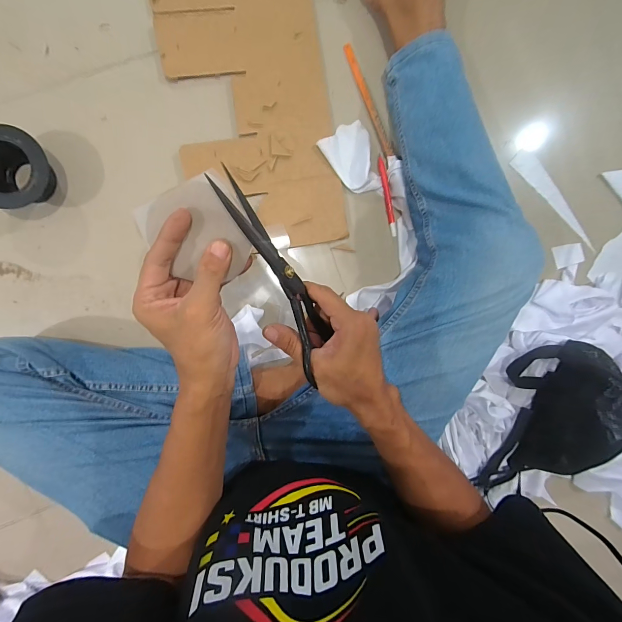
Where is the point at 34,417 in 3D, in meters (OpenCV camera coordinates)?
(-0.335, 0.129, 0.388)

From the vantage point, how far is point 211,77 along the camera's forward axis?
1.642 feet

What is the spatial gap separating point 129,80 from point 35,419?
499 millimetres

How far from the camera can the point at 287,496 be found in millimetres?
350

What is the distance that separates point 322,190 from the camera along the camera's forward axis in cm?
52.5

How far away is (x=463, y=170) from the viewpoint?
439 mm

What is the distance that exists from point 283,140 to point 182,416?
1.441 ft

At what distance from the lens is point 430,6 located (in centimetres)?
46.1

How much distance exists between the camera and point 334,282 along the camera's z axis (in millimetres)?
547

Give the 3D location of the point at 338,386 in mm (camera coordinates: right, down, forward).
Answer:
(26, 69, 295)

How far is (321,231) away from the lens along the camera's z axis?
52.6 cm

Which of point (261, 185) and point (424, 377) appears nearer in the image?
point (424, 377)

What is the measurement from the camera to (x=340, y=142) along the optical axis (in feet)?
1.737

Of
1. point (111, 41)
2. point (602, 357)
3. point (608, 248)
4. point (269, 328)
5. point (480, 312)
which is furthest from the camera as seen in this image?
point (608, 248)

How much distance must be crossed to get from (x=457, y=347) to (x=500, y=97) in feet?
1.564

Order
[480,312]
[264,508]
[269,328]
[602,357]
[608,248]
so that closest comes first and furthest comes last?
[269,328] < [264,508] < [480,312] < [602,357] < [608,248]

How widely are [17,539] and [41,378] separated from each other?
1.096 feet

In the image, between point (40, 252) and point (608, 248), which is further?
point (608, 248)

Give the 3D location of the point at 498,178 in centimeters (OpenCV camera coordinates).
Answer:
(26.1, -18.4, 44.4)

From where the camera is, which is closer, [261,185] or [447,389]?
[447,389]

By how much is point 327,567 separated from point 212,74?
0.662 metres

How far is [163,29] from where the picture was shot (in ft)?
1.594

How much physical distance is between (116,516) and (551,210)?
2.707 ft
